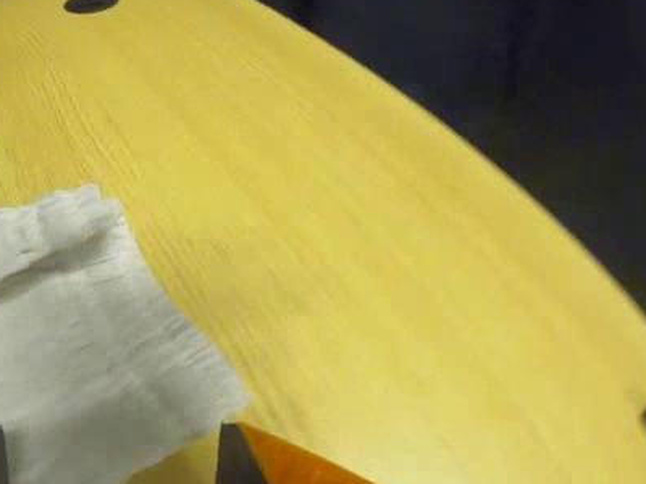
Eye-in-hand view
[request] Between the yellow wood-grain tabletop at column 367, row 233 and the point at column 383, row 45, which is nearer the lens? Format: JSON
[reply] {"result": "yellow wood-grain tabletop at column 367, row 233"}
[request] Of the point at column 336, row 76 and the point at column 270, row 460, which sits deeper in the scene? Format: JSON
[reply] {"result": "point at column 336, row 76"}
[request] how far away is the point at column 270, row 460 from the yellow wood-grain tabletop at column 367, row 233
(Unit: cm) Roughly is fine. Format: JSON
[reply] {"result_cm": 16}
